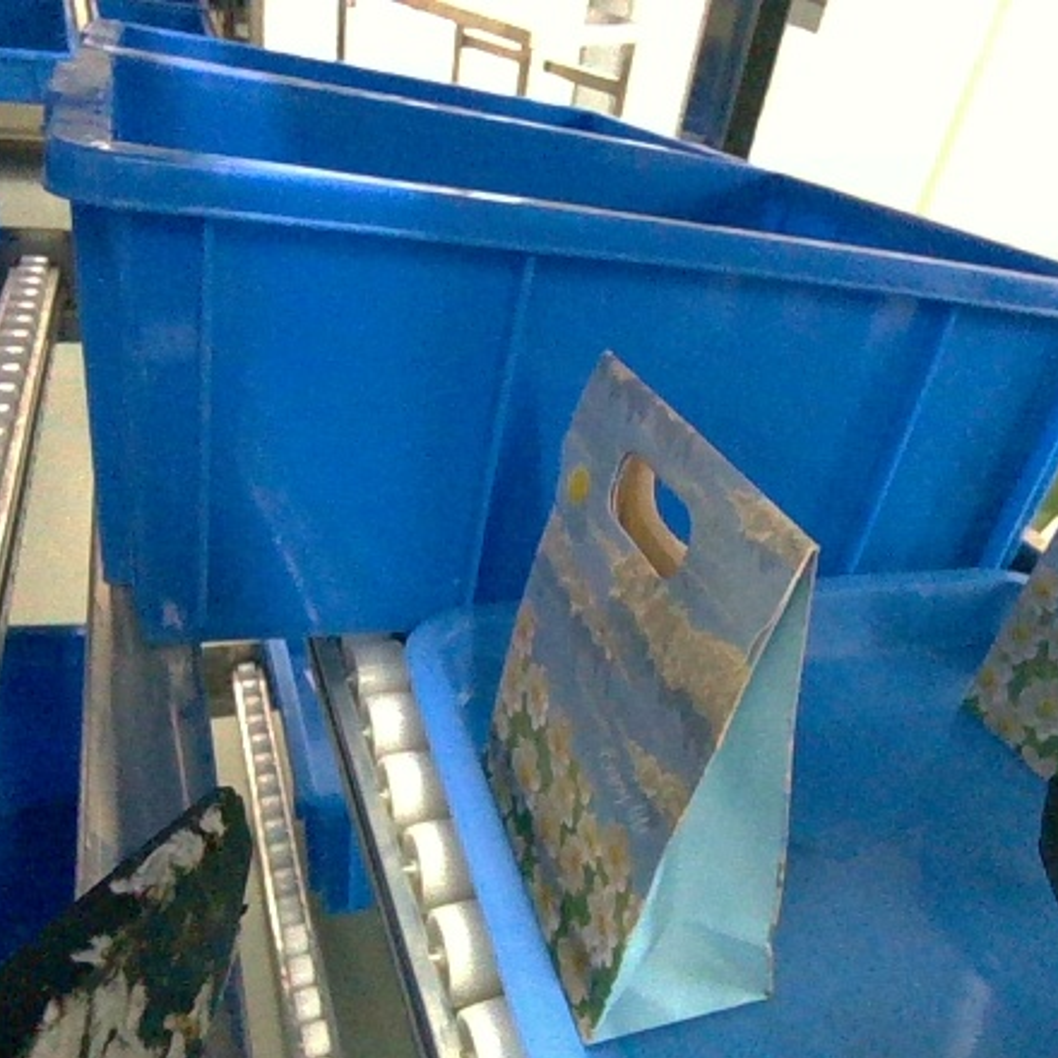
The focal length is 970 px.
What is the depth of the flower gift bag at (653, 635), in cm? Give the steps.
True span ≈ 16.5 cm
Opposite edges: (612, 1037), (676, 415)
Span in pixels = √((676 − 612)² + (1037 − 415)²) = 625 px
Distance from the camera = focal length × true span ÷ span in pixels = 970 × 16.5 ÷ 625 = 25.6 cm
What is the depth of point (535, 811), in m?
0.30
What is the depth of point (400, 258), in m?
0.30
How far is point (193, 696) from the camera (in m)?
0.34
